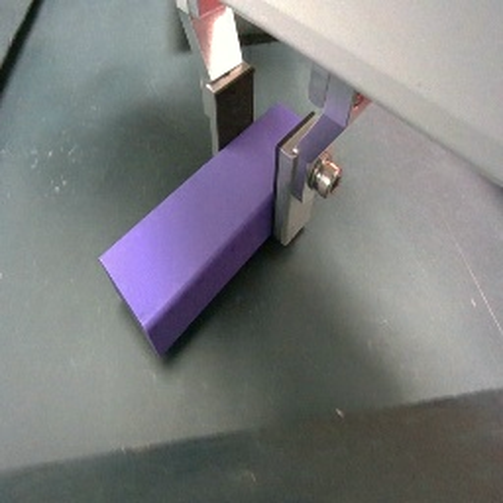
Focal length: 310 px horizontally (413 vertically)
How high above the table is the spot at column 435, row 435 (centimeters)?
about 1.8 centimetres

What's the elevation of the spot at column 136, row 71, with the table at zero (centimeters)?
about 0.0 centimetres

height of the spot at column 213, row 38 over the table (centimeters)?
about 5.0 centimetres

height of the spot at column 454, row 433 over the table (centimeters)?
about 1.8 centimetres

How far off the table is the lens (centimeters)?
about 11.7 centimetres

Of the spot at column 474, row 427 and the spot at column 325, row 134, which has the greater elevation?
the spot at column 325, row 134

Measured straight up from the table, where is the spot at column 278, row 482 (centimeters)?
about 2.4 centimetres

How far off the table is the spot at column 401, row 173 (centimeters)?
about 0.0 centimetres

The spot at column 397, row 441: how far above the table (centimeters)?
about 1.8 centimetres

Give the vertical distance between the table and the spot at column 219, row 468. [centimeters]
about 1.7 centimetres

